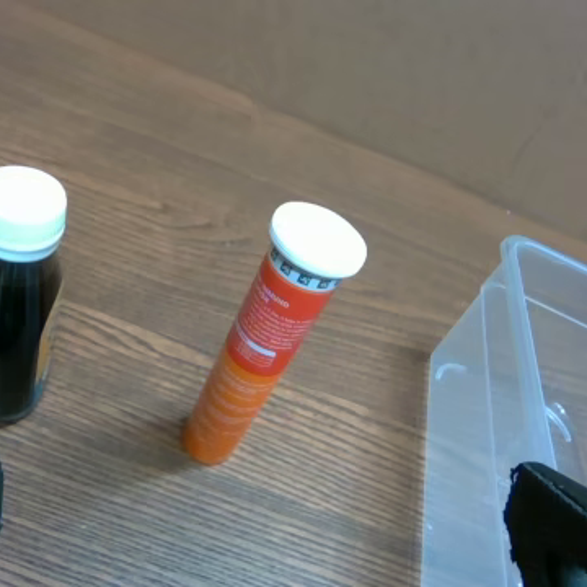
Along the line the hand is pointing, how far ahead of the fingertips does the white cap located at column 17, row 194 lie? about 3.9 inches
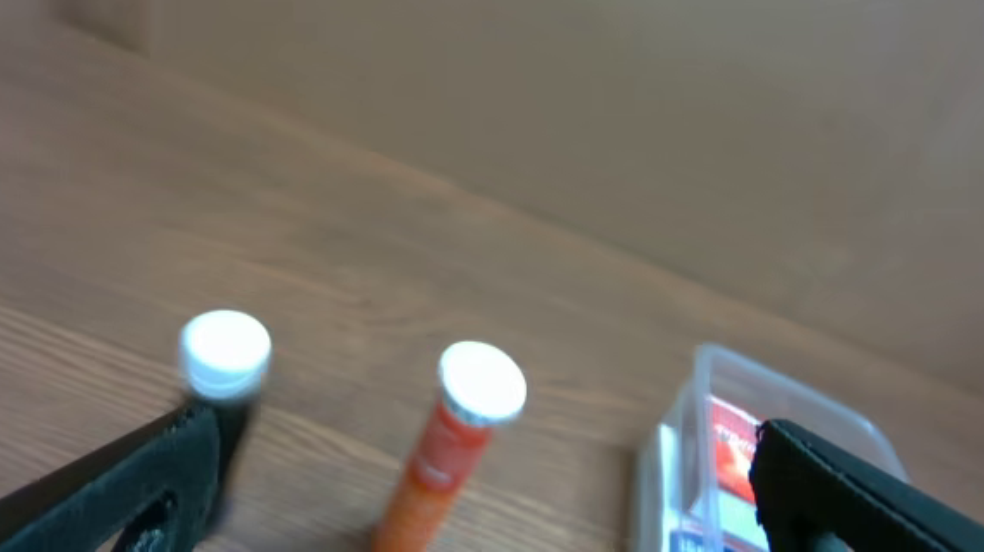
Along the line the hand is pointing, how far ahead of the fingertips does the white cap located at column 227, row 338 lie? about 4.2 inches
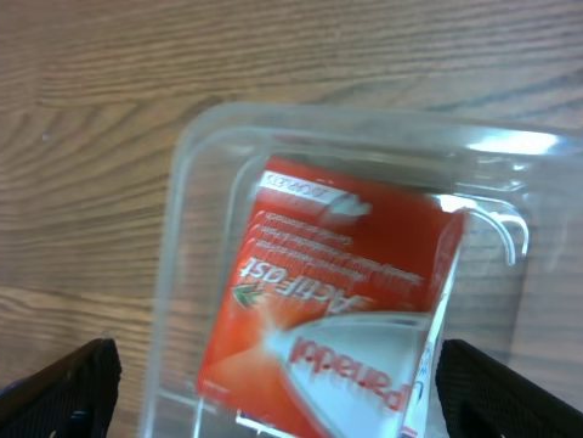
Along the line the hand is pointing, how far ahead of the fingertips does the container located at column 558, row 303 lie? about 2.8 inches
